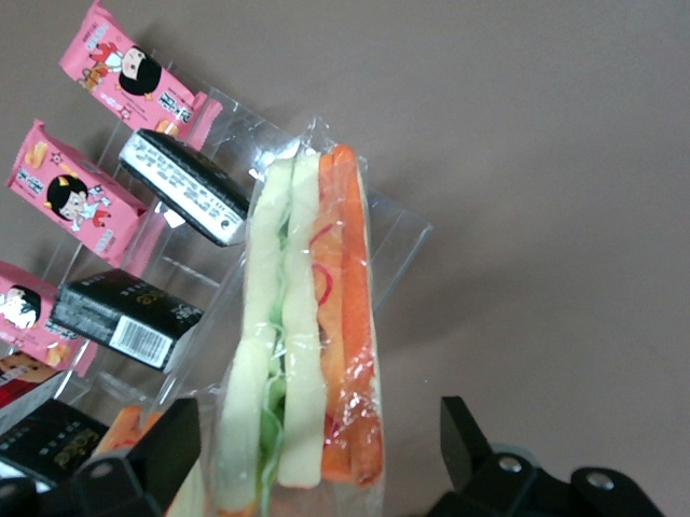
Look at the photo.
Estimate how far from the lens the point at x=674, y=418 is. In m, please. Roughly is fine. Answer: Around 0.37 metres
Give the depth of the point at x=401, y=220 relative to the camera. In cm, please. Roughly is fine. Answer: Around 36 centimetres
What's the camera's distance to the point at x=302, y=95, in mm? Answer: Around 346 millimetres
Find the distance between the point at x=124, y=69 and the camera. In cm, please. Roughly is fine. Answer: Around 29 centimetres
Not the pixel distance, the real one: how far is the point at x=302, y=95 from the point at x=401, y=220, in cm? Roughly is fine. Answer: Around 13 centimetres
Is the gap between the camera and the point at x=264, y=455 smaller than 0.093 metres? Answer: Nope
